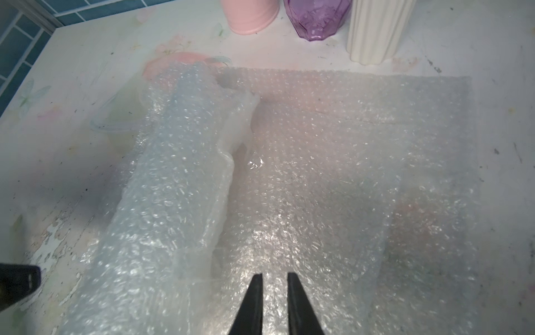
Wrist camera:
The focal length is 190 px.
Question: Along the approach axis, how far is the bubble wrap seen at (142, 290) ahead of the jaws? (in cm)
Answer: ~1.8 centimeters

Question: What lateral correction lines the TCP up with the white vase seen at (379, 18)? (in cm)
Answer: 11.0 centimeters right

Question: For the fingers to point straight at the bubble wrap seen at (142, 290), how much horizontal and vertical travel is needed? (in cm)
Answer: 8.8 centimeters left and 3.6 centimeters down

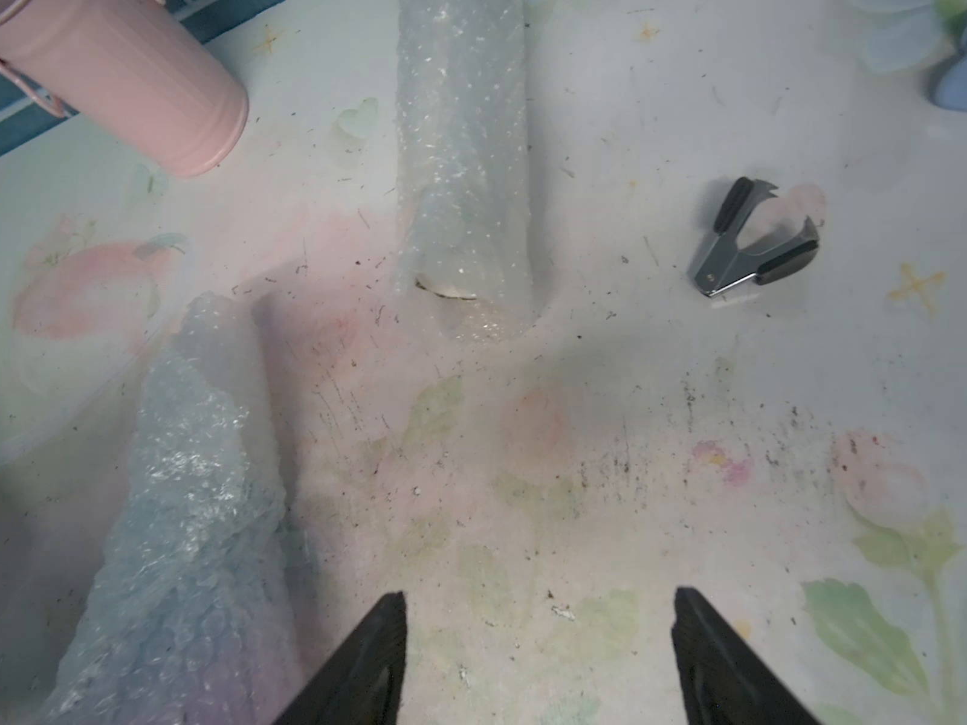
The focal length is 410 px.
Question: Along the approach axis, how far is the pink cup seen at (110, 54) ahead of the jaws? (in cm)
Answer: ~24.7 centimeters

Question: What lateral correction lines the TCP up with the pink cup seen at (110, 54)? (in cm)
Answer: 26.4 centimeters left

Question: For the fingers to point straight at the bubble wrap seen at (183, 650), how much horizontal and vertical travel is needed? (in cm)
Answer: 14.3 centimeters left and 8.1 centimeters down

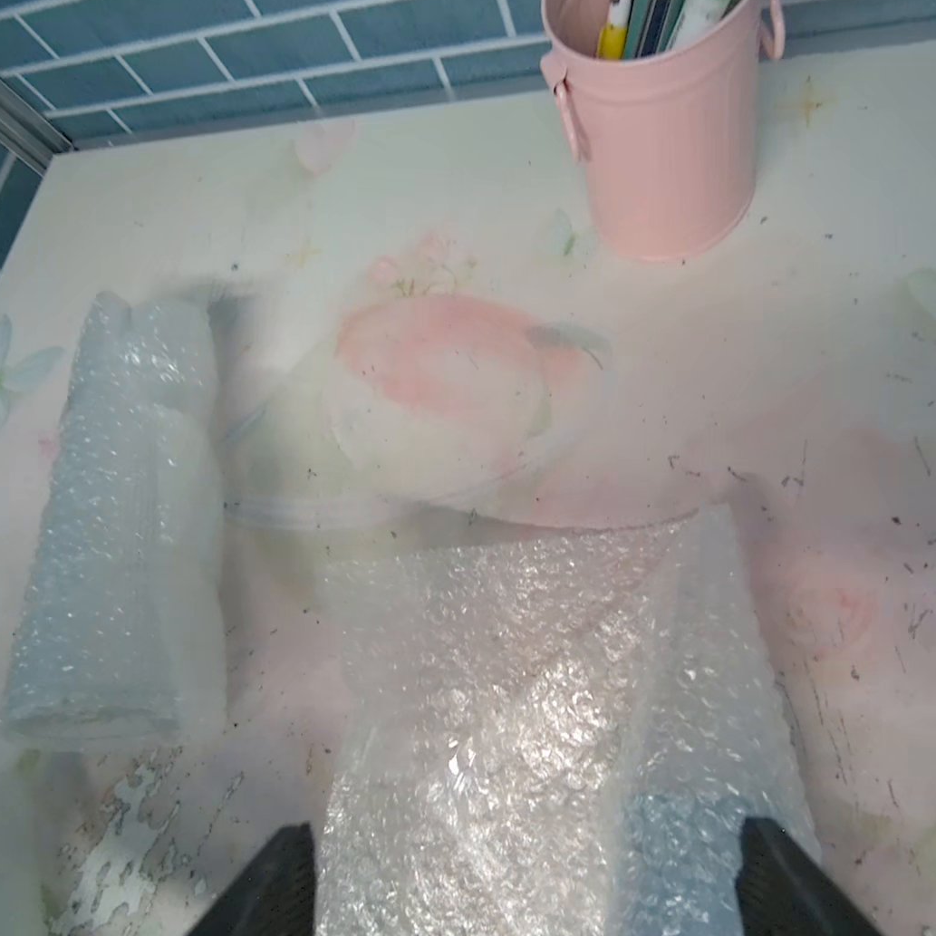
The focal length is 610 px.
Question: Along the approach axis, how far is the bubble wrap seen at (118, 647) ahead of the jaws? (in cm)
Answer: ~15.9 centimeters

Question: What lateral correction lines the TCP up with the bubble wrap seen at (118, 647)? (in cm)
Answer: 18.2 centimeters left

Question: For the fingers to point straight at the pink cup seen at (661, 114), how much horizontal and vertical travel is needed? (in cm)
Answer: 6.4 centimeters right and 10.8 centimeters up

